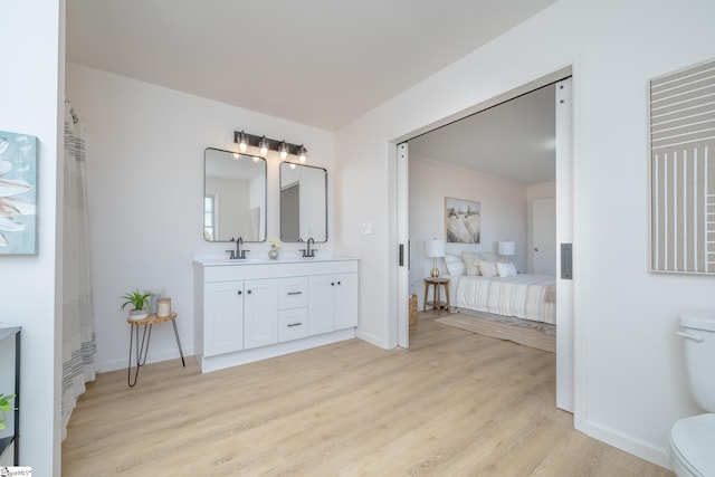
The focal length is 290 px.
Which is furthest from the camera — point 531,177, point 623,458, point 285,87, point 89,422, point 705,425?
point 531,177

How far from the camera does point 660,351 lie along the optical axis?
1426mm

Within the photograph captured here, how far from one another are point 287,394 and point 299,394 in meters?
0.09

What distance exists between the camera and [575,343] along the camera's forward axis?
5.62 feet

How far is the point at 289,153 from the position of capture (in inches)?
138

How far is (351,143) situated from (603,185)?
8.63 feet

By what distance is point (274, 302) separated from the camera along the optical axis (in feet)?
9.32

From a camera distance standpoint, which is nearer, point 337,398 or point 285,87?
point 337,398

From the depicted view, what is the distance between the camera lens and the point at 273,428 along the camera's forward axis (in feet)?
5.70

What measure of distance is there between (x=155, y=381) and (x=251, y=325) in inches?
31.8

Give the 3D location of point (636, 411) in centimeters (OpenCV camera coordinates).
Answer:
(144, 89, 150)

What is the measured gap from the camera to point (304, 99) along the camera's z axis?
3.04 metres

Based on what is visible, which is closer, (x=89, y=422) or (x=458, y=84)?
(x=89, y=422)

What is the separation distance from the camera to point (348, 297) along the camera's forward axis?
335 cm

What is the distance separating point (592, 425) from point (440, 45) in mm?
2678

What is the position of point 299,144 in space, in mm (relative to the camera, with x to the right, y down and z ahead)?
(-718, -1171, 3635)

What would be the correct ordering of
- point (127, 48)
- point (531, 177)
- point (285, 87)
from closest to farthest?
point (127, 48) → point (285, 87) → point (531, 177)

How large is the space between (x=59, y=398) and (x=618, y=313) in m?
2.75

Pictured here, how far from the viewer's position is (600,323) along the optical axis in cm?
162

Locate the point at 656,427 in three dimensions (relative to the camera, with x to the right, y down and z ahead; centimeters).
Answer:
(148, 93, 144)

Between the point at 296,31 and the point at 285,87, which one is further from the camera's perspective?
the point at 285,87

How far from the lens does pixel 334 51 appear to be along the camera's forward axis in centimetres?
229

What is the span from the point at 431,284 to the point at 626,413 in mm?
3417
